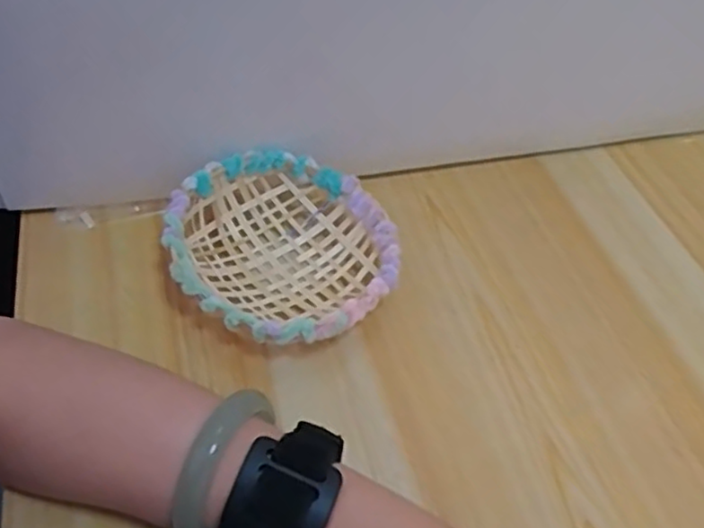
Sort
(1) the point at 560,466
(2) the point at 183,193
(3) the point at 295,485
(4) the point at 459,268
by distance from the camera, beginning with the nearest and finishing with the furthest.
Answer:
1. (3) the point at 295,485
2. (1) the point at 560,466
3. (2) the point at 183,193
4. (4) the point at 459,268

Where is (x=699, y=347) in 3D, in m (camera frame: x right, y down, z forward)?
(0.185, 0.045, 0.387)

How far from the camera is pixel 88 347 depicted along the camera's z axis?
0.28 metres

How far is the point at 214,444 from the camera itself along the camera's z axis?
0.828 feet

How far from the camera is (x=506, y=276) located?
414mm

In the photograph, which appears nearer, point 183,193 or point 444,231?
point 183,193

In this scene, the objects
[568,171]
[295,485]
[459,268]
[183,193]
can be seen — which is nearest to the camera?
[295,485]

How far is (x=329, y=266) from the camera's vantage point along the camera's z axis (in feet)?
1.28

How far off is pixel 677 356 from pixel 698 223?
0.399ft

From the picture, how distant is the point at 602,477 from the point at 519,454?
3.8cm

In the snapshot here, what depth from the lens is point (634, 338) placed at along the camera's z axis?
0.39 metres

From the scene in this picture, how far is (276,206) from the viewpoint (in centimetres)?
40.7

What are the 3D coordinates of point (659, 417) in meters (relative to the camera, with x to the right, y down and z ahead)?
(0.151, 0.076, 0.357)

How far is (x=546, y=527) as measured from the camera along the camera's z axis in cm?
31.0

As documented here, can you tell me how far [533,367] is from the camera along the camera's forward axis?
14.48 inches

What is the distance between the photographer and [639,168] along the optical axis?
19.27 inches

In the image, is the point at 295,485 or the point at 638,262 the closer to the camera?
the point at 295,485

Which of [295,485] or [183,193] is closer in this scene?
[295,485]

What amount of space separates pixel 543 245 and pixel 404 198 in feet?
0.29

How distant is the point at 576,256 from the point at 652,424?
112 millimetres

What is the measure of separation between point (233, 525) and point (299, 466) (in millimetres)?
31

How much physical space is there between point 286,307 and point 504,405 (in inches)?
4.80

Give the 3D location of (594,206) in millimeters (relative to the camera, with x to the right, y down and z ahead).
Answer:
(157, -38, 459)
